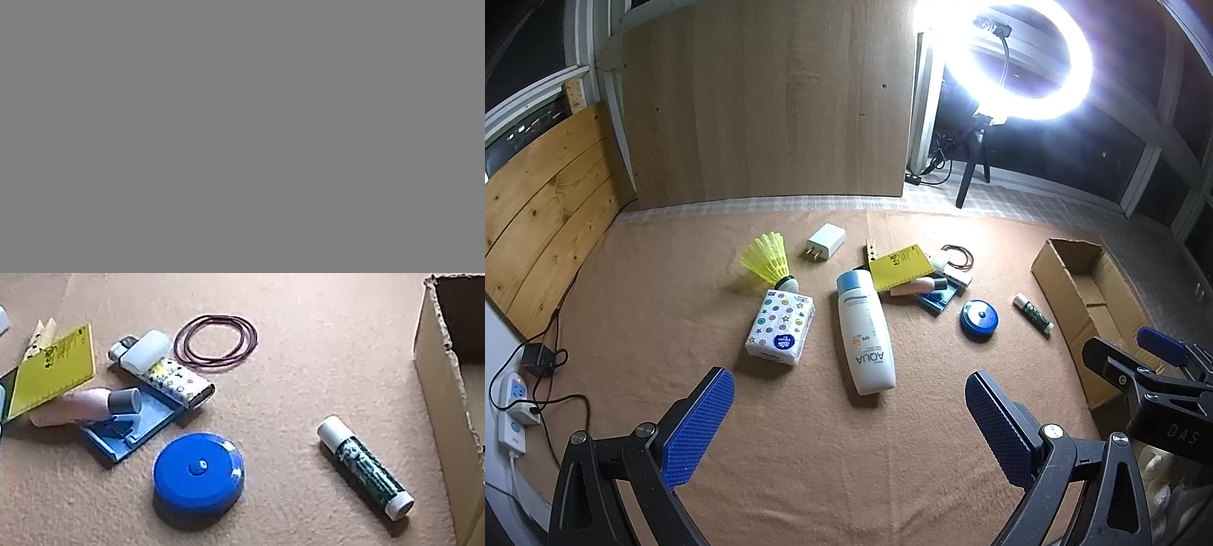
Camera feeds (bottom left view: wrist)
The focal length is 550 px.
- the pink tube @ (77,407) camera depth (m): 0.33
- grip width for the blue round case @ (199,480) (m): 0.05
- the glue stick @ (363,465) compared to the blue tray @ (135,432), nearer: glue stick
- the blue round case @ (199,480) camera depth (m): 0.29
